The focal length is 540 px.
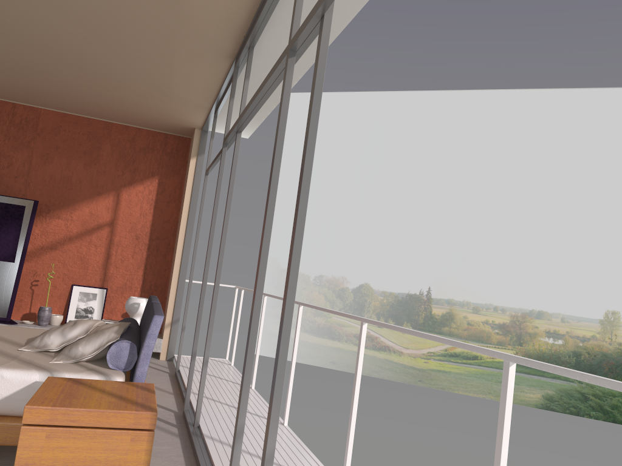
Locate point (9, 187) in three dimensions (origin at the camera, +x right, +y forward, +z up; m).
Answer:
(-4.02, 7.18, 0.61)

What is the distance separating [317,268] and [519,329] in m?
8.89

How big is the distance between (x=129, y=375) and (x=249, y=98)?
313 cm

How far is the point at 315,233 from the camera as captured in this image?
24874 mm

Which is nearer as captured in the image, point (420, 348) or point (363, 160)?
point (420, 348)

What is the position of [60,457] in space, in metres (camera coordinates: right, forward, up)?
(-1.10, 2.36, -0.98)

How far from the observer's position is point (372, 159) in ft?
79.8

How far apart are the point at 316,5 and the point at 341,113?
23451 mm

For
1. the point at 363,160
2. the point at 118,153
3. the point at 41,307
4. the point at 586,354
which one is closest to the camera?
the point at 41,307

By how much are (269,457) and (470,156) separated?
22.1 meters

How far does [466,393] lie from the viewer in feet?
70.6

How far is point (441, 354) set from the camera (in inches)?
869

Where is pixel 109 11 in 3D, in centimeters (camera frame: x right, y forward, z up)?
(-159, 424, 174)

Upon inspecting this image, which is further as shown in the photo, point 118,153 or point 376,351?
point 376,351

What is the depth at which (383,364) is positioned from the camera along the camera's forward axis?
2289cm

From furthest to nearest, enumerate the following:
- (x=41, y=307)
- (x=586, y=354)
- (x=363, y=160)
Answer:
1. (x=363, y=160)
2. (x=586, y=354)
3. (x=41, y=307)

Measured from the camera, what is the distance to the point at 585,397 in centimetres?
1997

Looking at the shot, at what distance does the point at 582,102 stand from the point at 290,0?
69.2 ft

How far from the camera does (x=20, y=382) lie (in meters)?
2.97

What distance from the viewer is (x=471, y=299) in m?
21.9

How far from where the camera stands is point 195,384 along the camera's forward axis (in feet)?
18.1

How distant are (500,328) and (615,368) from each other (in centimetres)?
416
